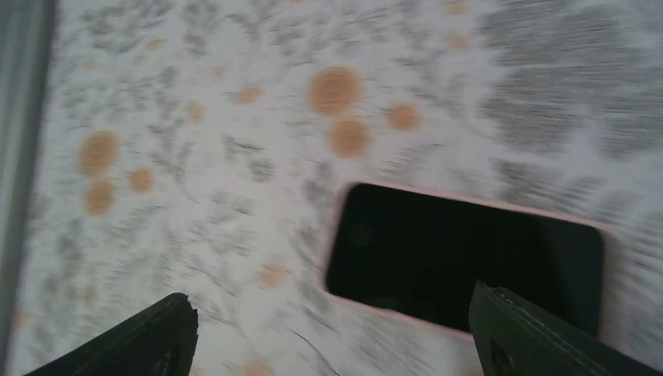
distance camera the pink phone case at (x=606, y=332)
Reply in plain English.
The camera is 6.7 inches from the pink phone case.
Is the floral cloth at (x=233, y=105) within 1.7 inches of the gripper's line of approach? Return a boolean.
false
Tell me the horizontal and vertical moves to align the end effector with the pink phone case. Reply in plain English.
Needs 5.4 inches to the right and 2.6 inches down to point at the pink phone case.
